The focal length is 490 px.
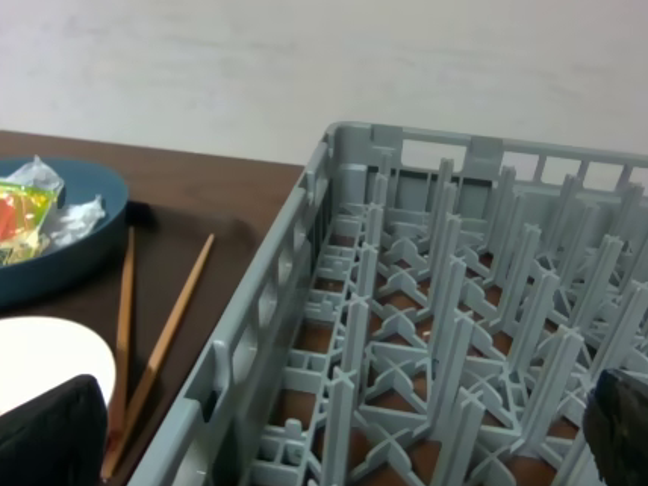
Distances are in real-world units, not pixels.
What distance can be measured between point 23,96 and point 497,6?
0.60 m

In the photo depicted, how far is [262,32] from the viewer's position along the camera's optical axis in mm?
561

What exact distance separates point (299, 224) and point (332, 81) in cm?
29.9

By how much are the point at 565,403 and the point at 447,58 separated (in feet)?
1.29

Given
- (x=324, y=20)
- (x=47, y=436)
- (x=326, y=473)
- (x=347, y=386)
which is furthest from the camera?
(x=324, y=20)

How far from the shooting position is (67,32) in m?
0.60

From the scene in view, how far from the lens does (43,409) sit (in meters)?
0.08

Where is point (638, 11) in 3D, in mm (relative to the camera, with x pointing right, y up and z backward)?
(322, 237, -487)

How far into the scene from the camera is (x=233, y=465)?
23.6cm

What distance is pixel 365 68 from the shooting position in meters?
0.56

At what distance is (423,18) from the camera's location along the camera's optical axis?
1.722 ft

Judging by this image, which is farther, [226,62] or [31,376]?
[226,62]

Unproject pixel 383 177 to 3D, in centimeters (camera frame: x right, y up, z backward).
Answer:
(5.3, 5.7, -42.9)

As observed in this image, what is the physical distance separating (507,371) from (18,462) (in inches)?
11.84

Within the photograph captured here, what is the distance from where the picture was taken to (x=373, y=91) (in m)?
0.57

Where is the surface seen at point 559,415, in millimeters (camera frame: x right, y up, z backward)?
(141, -103, -290)

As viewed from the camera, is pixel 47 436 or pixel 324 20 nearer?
pixel 47 436

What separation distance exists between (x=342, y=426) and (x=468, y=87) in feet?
1.48

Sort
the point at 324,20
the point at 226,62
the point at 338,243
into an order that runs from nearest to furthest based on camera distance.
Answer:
1. the point at 338,243
2. the point at 324,20
3. the point at 226,62

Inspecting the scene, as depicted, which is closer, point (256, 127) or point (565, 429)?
point (565, 429)

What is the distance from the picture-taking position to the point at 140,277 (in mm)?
405

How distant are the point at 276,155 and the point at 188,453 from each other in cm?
48.9

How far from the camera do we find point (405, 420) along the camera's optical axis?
28.2 cm
